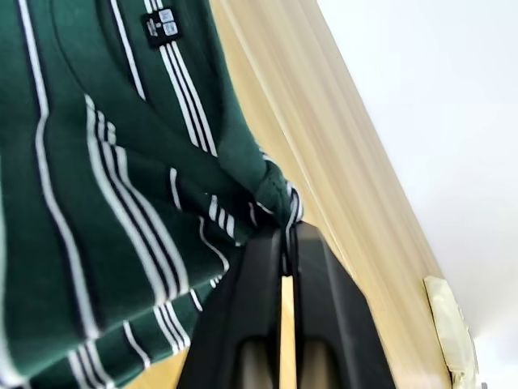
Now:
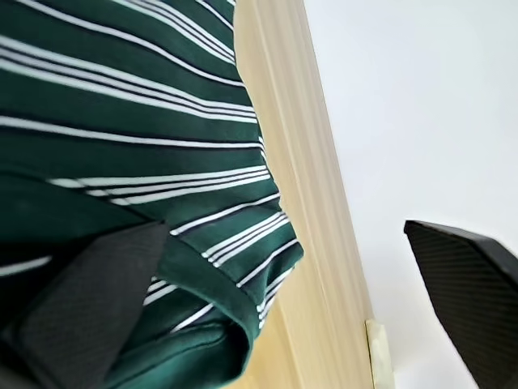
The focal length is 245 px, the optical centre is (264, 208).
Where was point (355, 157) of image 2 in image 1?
[375, 100]
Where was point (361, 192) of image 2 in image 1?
[390, 136]
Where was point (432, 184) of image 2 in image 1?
[472, 104]
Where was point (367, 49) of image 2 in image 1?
out of view
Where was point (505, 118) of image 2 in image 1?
out of view
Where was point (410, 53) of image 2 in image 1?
out of view
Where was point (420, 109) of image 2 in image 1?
[436, 24]
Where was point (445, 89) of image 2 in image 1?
out of view
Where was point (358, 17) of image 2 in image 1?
out of view
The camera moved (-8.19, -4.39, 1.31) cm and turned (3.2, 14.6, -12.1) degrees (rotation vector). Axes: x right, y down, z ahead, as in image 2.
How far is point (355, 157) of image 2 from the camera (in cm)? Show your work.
Same point in image 1: (375, 100)
Lens distortion: small
Corrected for the turn = (375, 100) rotated by (-3.2, -14.6, 12.1) degrees = (321, 141)
Shift in x = 321 - 355 = -34 px
Pixels from centre = 321 - 264 = 57 px
Depth = (focal length × move right - pixels from centre × move ahead) / shift = (245 × (-8.19) - 57 × 1.31) / (-34) = (-2006.55 - 74.67) / (-34) = -2081.22 / (-34) = 61.2 cm
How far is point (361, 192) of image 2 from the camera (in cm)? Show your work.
Same point in image 1: (390, 136)
Lens distortion: small
Corrected for the turn = (390, 136) rotated by (-3.2, -14.6, 12.1) degrees = (328, 175)
Shift in x = 328 - 361 = -33 px
Pixels from centre = 328 - 264 = 64 px
Depth = (focal length × move right - pixels from centre × move ahead) / shift = (245 × (-8.19) - 64 × 1.31) / (-33) = (-2006.55 - 83.84) / (-33) = -2090.39 / (-33) = 63.3 cm
